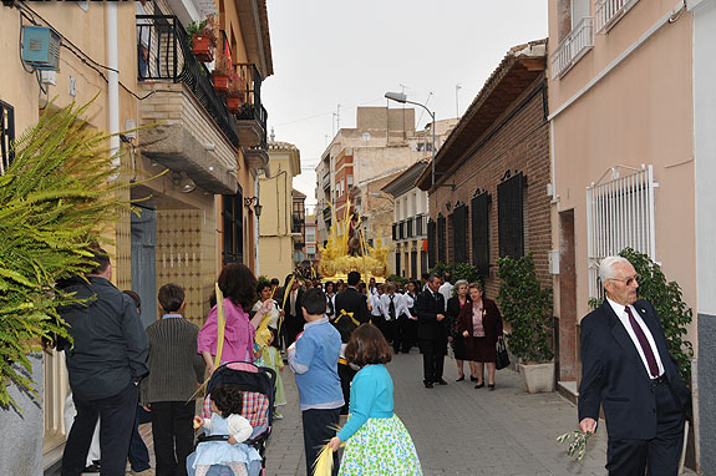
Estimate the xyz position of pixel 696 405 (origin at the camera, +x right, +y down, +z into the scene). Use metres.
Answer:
(3.02, 1.49, 6.90)

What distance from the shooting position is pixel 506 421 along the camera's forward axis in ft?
32.4

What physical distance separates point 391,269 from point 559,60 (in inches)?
1728

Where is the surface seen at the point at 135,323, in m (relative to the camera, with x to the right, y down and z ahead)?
(-1.60, 0.61, 5.60)

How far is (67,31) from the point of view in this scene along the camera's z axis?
7644 mm

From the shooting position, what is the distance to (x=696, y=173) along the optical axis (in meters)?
6.84

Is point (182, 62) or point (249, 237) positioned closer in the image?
point (182, 62)

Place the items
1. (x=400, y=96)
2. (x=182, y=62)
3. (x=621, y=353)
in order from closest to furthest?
(x=621, y=353) < (x=182, y=62) < (x=400, y=96)

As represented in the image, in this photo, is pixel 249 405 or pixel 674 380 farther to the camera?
pixel 249 405

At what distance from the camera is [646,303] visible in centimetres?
535

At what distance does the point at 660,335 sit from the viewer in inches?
201

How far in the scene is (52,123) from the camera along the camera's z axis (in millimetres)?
3676

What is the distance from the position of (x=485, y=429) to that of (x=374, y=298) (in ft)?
31.3

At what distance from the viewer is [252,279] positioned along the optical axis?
716 centimetres

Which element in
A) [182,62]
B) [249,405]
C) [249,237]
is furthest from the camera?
[249,237]

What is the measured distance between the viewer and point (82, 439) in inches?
229

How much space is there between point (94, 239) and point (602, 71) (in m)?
7.50

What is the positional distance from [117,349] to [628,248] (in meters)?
5.07

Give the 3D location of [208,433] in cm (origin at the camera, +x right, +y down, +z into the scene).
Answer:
(-110, 143, 572)

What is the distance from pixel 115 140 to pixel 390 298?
10.9 meters

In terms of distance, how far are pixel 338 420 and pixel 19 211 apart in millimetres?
3786

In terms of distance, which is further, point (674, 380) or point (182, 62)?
point (182, 62)

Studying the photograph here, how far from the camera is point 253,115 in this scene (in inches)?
715
